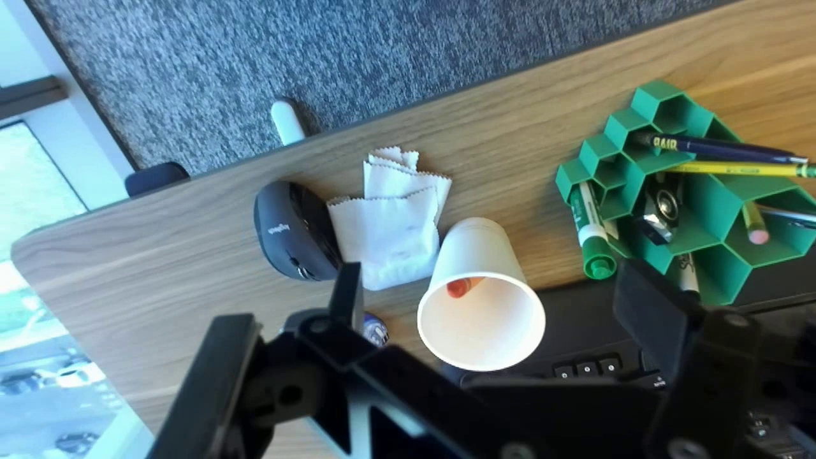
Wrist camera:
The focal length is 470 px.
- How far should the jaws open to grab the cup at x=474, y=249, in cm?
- 8.5 cm.
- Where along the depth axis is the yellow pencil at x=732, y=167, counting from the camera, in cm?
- 27.7 cm.
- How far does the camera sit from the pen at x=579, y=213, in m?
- 0.325 m.
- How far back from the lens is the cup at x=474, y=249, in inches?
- 13.6 in.
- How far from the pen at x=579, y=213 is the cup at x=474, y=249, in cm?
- 7.8 cm.
